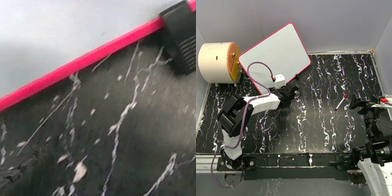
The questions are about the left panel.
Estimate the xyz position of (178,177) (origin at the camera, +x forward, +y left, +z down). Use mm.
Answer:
(176, -40, 39)

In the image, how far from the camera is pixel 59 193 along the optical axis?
0.183 meters

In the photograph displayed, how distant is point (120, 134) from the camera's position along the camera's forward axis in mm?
181

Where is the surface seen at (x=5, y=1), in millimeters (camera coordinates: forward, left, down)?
(134, 32, -34)

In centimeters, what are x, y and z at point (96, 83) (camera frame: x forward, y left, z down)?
(18.5, 0.0, -0.7)

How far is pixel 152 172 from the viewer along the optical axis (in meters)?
0.178

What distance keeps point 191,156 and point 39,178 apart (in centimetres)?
8.0

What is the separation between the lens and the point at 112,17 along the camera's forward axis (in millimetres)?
149

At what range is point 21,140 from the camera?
18.8cm

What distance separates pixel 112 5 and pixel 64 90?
57 mm

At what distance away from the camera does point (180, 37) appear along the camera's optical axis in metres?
0.148

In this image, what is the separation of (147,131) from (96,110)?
28 mm

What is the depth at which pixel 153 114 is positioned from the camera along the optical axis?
180mm

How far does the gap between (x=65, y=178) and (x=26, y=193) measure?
0.066 m

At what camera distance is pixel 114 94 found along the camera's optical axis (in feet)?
0.601

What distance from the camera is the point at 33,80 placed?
0.159 meters

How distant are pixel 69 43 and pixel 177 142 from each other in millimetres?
72

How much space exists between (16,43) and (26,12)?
0.044ft
